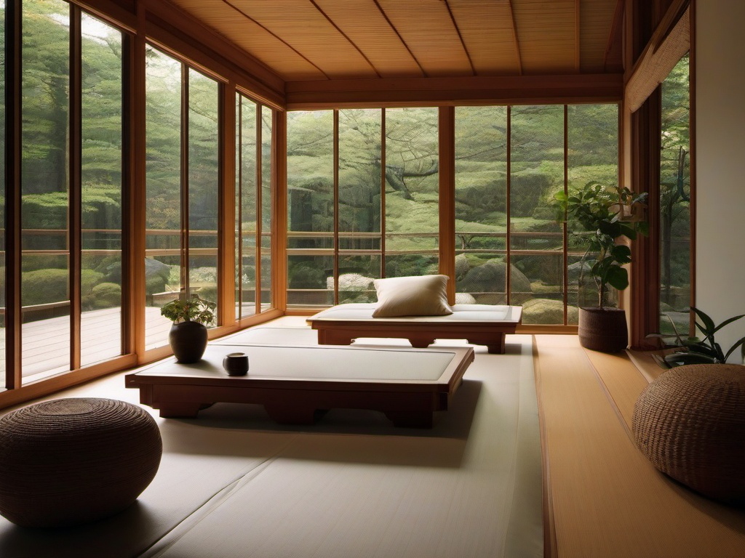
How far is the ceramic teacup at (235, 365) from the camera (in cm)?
345.7
